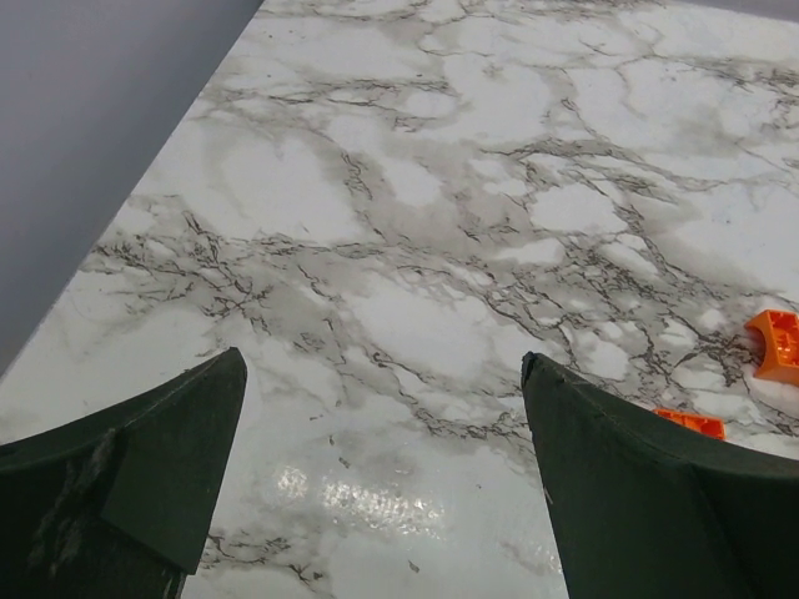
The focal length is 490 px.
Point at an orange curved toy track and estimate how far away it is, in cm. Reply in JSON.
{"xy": [778, 327], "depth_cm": 25.0}
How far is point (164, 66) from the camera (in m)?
0.34
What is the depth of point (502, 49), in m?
0.37
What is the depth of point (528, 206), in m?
0.30
